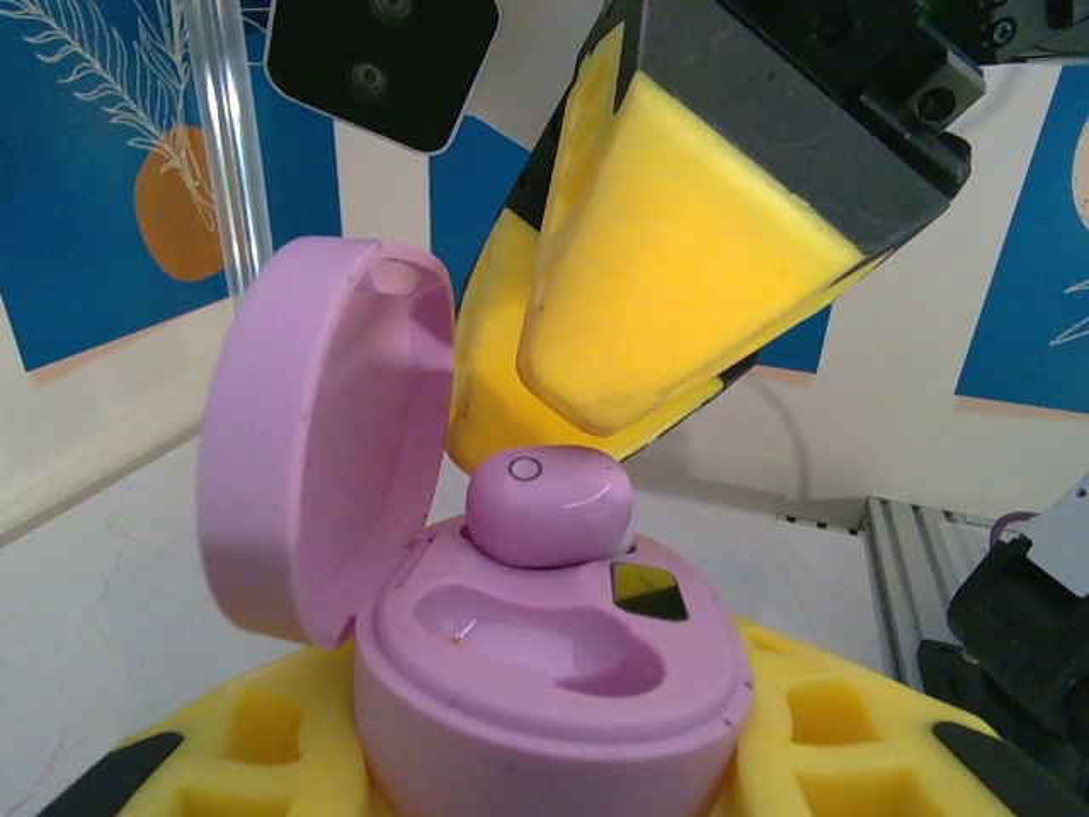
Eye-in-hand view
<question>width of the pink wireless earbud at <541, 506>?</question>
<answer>0.7 inches</answer>
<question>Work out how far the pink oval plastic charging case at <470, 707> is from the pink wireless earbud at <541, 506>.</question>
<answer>1.0 inches</answer>
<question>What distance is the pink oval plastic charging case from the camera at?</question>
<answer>2.0 inches</answer>
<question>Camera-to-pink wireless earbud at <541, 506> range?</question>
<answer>2.9 inches</answer>
